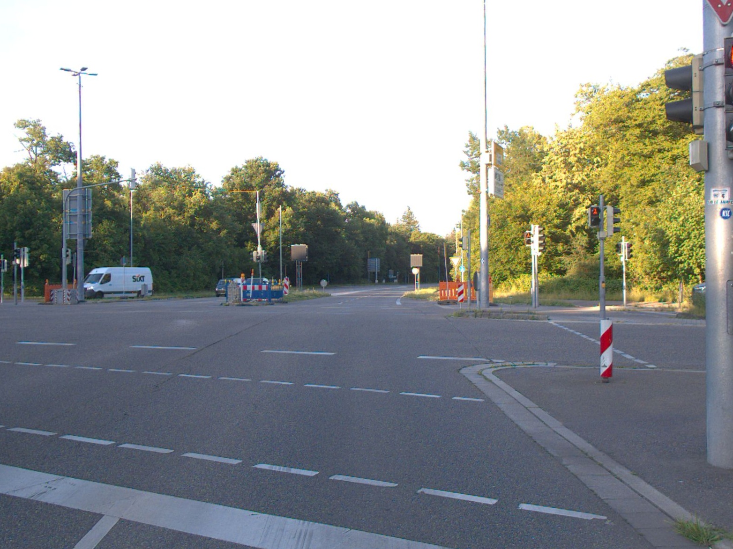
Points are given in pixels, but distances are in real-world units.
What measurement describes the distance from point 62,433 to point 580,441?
15.9 feet

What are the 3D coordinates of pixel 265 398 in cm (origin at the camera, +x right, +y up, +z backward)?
(-120, -140, -900)

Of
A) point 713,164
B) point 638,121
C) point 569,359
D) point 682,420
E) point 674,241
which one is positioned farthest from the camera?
point 638,121

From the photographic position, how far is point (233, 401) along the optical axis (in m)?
8.82

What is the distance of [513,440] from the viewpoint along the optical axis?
6814mm

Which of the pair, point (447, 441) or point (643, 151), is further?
point (643, 151)

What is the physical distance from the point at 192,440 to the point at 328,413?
166cm

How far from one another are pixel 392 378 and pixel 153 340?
7.86 m

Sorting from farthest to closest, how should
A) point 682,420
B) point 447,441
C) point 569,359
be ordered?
point 569,359 → point 682,420 → point 447,441

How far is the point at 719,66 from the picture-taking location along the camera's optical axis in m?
5.92

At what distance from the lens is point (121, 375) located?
36.4 feet

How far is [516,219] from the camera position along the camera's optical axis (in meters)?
60.9

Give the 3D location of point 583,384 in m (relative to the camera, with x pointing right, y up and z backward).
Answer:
(2.87, -1.39, -10.01)

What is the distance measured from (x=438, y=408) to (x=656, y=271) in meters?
42.0

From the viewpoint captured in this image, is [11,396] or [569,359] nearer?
[11,396]

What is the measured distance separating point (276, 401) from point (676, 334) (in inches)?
420

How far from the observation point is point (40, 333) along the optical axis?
18.9 metres

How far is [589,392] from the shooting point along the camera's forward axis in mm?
9616

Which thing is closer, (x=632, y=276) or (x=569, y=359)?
(x=569, y=359)

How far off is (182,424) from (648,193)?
47.2 metres

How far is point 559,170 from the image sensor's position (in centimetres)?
6541

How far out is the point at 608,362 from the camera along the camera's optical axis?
40.4 ft

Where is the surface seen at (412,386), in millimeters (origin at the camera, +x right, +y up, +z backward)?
(600, -1406, -9913)
